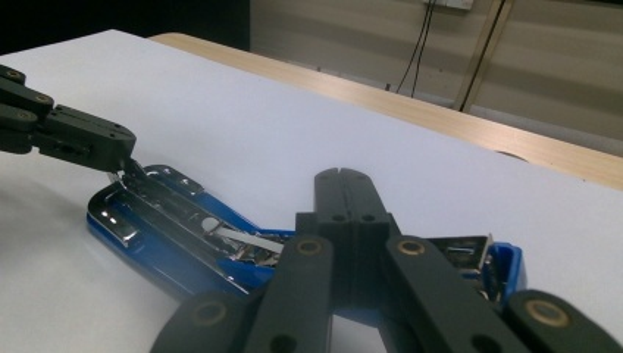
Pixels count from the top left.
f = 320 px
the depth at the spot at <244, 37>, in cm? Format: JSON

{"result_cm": 122.4}

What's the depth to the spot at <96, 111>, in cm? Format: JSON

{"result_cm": 28.8}

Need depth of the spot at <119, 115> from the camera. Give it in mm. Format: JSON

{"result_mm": 284}

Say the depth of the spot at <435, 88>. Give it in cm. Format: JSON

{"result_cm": 133.7}

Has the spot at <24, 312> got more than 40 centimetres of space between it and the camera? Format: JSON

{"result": false}

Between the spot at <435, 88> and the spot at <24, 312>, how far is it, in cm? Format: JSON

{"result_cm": 142.5}

